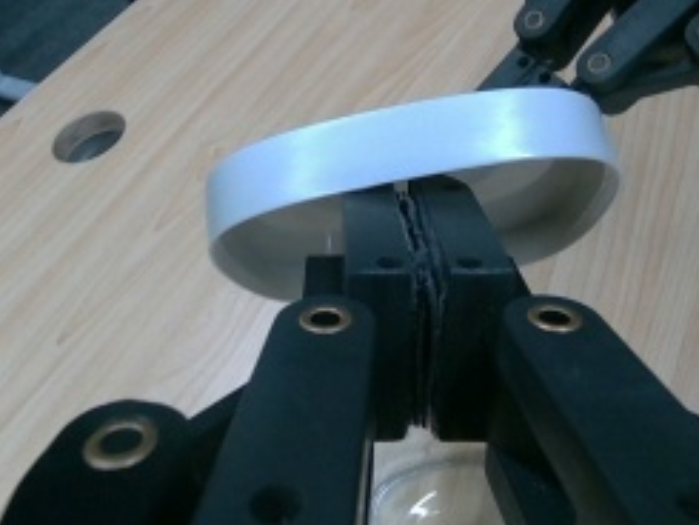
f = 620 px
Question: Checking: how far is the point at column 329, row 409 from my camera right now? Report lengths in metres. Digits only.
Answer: 0.062

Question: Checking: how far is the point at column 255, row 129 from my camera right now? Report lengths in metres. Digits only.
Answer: 0.375

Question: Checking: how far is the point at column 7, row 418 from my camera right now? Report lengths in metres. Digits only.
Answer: 0.286

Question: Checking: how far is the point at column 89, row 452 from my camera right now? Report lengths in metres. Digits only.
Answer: 0.060

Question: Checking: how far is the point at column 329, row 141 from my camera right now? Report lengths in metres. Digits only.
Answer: 0.101

